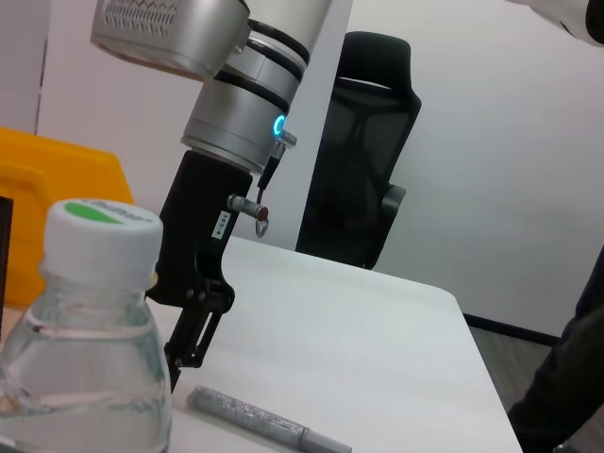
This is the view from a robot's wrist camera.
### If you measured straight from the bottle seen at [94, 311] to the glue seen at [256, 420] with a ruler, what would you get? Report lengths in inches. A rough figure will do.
roughly 9 in

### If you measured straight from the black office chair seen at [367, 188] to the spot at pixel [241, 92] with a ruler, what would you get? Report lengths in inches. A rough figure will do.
roughly 75 in

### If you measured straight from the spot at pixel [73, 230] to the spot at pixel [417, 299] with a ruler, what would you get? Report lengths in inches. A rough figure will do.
roughly 24 in

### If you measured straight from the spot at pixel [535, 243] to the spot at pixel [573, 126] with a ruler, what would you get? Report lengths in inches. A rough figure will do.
roughly 22 in

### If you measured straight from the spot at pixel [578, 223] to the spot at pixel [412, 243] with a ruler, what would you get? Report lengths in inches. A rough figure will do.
roughly 30 in

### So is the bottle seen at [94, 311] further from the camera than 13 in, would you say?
no

